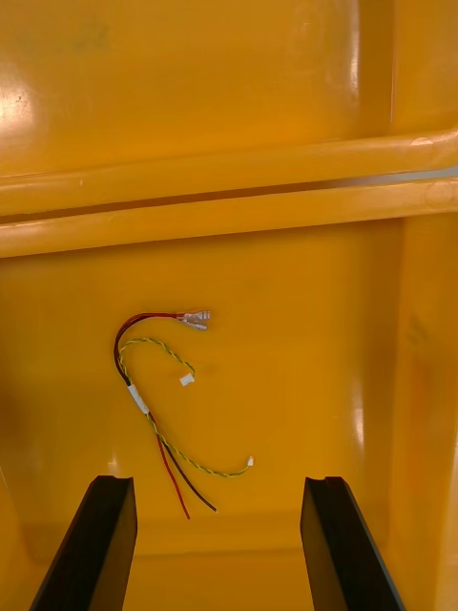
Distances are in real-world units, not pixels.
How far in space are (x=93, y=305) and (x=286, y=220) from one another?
0.15m

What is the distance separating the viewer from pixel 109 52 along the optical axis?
0.20 metres

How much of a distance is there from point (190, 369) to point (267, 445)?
0.08 meters

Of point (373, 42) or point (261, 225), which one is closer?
point (261, 225)

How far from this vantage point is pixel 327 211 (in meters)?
0.16

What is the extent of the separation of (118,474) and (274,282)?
19.2cm

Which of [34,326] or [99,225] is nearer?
[99,225]

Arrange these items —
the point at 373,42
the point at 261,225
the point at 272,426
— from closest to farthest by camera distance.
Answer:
1. the point at 261,225
2. the point at 373,42
3. the point at 272,426

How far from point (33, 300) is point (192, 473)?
0.17m

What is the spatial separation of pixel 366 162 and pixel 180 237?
85 millimetres

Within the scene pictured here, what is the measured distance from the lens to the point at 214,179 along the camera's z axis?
0.16m

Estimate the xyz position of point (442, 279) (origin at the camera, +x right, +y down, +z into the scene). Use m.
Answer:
(0.114, -0.013, 0.192)

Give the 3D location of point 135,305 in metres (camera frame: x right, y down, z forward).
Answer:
(-0.056, 0.000, 0.246)

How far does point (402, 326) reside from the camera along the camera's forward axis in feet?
0.78

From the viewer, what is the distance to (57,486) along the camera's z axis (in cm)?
29.5

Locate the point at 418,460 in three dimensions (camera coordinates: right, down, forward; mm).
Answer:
(124, 98, 235)

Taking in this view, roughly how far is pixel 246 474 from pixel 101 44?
0.30 meters

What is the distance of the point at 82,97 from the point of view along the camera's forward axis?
0.21 m

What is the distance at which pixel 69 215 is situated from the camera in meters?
0.17

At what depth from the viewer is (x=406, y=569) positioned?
0.27m

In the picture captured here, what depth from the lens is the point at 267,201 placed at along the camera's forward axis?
0.16 m

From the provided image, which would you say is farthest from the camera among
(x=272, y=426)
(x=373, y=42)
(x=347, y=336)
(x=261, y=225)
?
(x=272, y=426)

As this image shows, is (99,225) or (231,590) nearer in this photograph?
(99,225)
